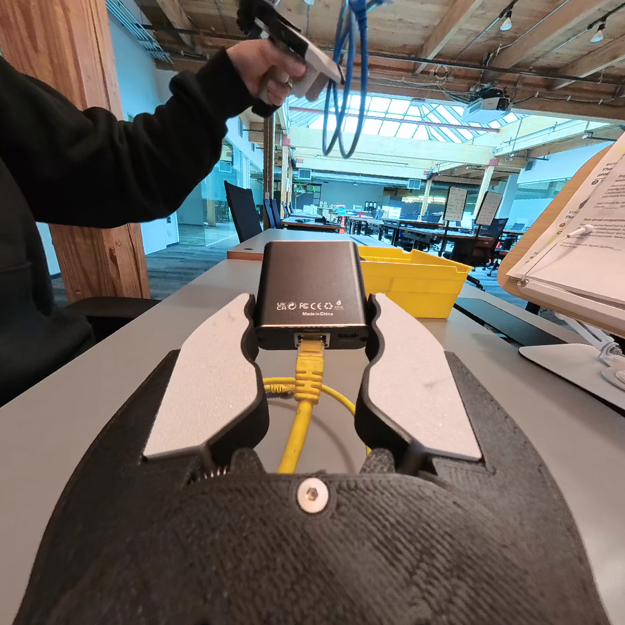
(1) Range to pixel x=168, y=280?
Solution: Around 120.2 inches.
(2) Is pixel x=346, y=308 in excess of 2.1 inches from the lens?
Solution: Yes.
(3) How far does pixel x=168, y=280 sit from pixel x=377, y=64?
Solution: ~189.5 inches
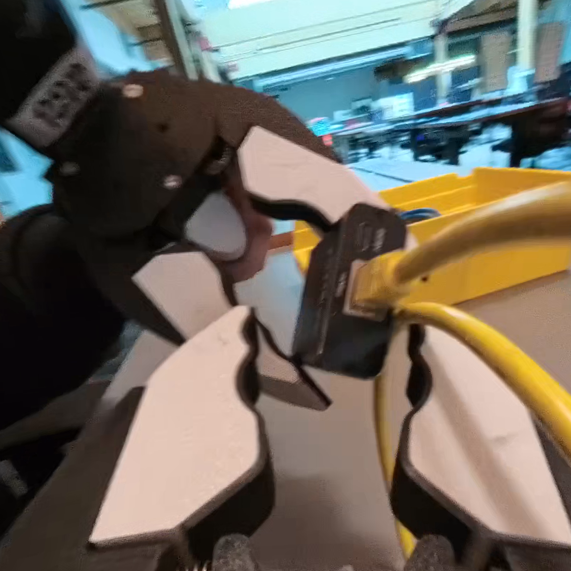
(4) Range to pixel x=497, y=422?
Solution: Around 2.9 inches.
(5) Is pixel x=288, y=518 in excess of 5 inches from the lens?
Solution: Yes.
(6) How far does pixel x=530, y=415 sit from pixel x=288, y=518?
Solution: ~7.2 inches
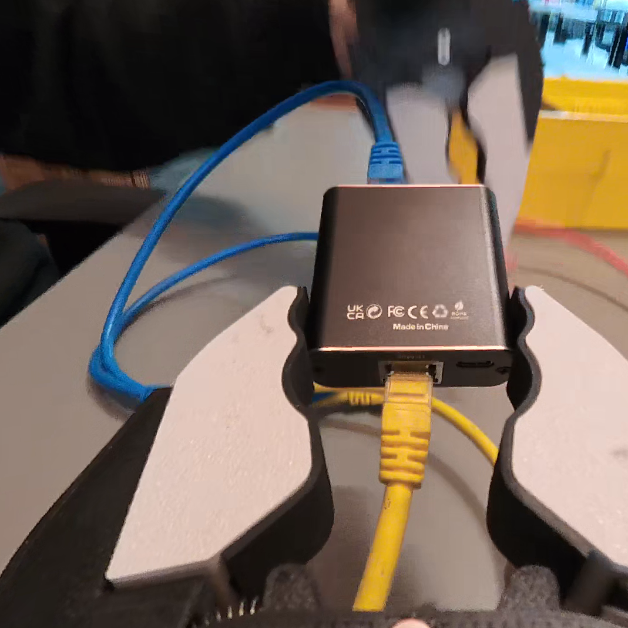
(7) Range to pixel x=12, y=2?
Solution: Around 13.8 inches.
(8) Is pixel x=295, y=517 in excess of 5 inches from the lens?
Solution: No.
(9) How far does pixel x=295, y=517 sit from pixel x=450, y=51?
Solution: ~8.8 inches
